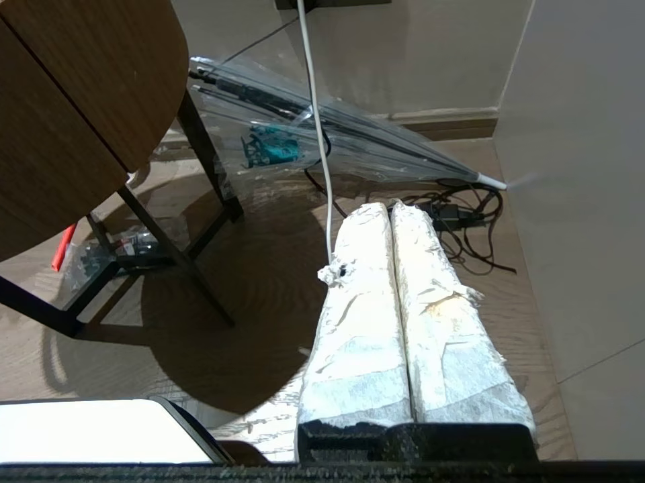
spatial distance pixel (51, 453) to the table located at (20, 133): 0.349 m
spatial distance pixel (37, 360) to pixel (644, 191): 1.040 m
spatial distance pixel (541, 380) to pixel (106, 348): 0.795 m
spatial distance pixel (152, 301) to pixel (212, 136): 0.371 m
the table located at (20, 133) depth from viewpoint: 0.303 m
